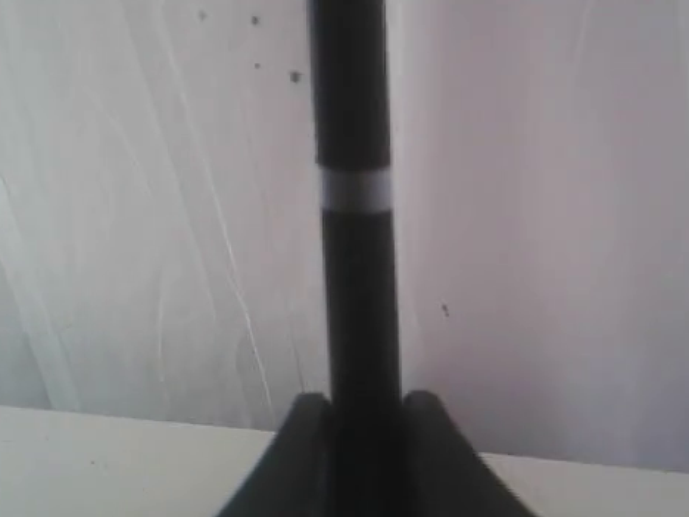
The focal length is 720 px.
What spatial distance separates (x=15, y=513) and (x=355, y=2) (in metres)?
0.698

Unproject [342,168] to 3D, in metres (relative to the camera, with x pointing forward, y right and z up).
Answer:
(0.092, 0.000, 0.011)

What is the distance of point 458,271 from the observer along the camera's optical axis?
2.165 ft

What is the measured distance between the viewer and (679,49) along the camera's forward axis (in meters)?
0.519

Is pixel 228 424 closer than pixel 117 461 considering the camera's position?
No

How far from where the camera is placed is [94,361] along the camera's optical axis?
3.136ft

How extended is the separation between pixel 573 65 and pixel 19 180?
676 mm

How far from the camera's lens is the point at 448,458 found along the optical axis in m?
0.093

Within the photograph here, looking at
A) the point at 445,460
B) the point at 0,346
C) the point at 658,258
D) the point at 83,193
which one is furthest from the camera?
the point at 0,346

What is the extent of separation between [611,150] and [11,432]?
2.306ft

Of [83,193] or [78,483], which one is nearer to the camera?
[78,483]

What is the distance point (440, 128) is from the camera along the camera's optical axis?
622 mm

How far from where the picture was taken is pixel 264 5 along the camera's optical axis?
2.179 ft

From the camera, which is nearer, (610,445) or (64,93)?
(610,445)

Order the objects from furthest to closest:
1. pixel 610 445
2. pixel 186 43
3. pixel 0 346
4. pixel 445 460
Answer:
pixel 0 346, pixel 186 43, pixel 610 445, pixel 445 460

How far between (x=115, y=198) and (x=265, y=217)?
20.6cm

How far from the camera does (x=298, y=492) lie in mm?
88

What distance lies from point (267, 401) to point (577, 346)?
14.39 inches

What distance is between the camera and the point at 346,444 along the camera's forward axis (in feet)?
0.336

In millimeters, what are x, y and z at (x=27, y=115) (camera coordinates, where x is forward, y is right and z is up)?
(862, -372, 168)

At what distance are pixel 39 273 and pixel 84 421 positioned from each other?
231 mm

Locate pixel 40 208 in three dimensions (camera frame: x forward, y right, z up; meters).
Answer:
(0.906, -0.375, 0.062)

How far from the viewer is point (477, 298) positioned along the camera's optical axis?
0.660m
